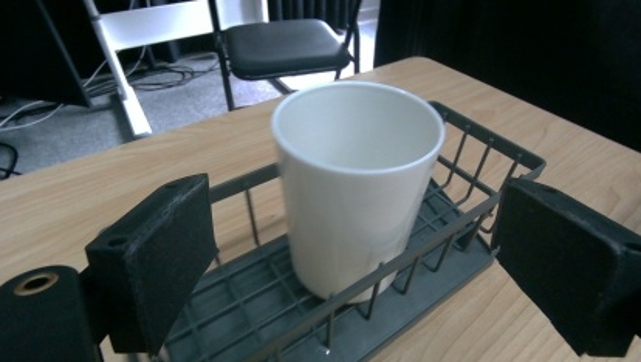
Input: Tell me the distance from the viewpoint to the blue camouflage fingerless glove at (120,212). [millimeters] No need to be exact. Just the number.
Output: not in the image
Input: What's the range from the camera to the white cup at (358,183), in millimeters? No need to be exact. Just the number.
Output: 121
